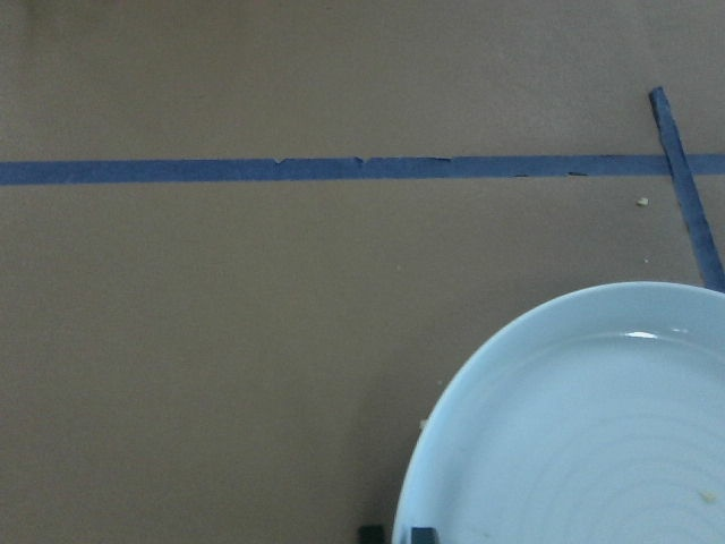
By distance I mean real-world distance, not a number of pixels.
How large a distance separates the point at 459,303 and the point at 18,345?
0.151 m

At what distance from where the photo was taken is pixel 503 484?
16.7 cm

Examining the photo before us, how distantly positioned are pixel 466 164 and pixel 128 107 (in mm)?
137

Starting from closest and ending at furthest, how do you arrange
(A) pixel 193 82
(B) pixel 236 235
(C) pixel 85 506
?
1. (C) pixel 85 506
2. (B) pixel 236 235
3. (A) pixel 193 82

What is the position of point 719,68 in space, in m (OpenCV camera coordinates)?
(0.169, -0.098, 0.248)

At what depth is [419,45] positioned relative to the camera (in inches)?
9.20

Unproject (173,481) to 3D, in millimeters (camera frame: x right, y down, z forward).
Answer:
(-59, 64, 164)

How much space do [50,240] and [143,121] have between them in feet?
0.189

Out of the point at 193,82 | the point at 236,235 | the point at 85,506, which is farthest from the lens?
the point at 193,82

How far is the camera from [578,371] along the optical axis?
7.02 inches

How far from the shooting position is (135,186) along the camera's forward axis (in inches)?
7.77

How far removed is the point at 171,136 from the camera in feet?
0.676

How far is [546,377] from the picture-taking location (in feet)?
0.578

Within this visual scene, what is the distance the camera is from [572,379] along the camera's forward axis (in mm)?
177

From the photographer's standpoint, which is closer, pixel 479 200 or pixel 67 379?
pixel 67 379

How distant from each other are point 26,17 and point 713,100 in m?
0.303

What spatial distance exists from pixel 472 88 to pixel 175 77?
125 millimetres

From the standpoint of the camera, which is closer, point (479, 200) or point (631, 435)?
point (631, 435)

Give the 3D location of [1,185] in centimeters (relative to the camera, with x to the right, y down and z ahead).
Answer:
(-13.2, -3.3, 19.2)

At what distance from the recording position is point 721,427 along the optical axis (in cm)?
17.8

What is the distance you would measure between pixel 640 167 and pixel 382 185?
0.112 metres

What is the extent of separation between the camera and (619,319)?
18.1 cm

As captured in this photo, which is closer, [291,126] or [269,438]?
[269,438]
